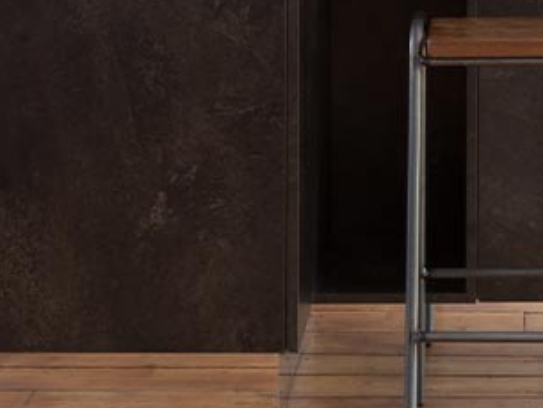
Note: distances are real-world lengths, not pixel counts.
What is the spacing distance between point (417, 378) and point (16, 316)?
0.69 metres

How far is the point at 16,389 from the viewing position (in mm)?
3940

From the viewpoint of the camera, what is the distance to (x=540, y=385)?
12.7ft

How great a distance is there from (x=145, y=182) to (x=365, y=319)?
923 mm

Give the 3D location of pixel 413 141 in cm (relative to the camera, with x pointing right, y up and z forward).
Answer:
(22, 10, 330)

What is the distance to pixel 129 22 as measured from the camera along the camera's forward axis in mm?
3534

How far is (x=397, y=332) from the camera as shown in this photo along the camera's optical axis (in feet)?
14.0

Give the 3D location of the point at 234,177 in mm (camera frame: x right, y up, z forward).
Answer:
(-63, 45, 3564)

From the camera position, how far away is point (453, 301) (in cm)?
380

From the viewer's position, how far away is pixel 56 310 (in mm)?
3624

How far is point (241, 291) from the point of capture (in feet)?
11.8

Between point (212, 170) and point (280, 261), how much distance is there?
19 cm

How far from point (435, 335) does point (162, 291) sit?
0.54 meters

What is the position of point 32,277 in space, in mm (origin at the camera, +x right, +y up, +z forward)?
(-404, -123, 3617)

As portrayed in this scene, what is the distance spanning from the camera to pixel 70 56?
3551 millimetres

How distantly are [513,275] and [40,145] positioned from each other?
33.4 inches

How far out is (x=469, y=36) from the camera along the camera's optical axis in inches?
128

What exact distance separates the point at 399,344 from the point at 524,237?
545 millimetres
